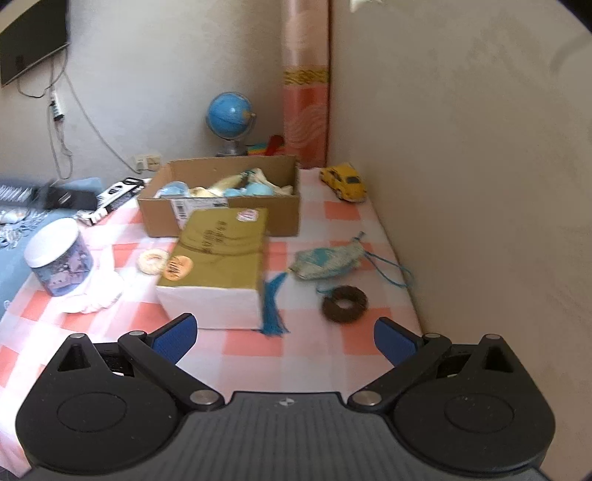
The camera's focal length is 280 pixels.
[request] Could the robot's hand less easily wrap fully around the cardboard box at <212, 276> than around the brown scrunchie?
[reply] yes
[request] Suppose the brown scrunchie exactly fills one box and the cardboard box at <212, 276> exactly fills another. Which box holds the cardboard box at <212, 276>, the bigger box or the smaller box?
[reply] the bigger box
[request] If the camera focused exactly on the yellow toy car, would the brown scrunchie be blurred because it lies behind the focus or in front of the focus?
[reply] in front of the focus
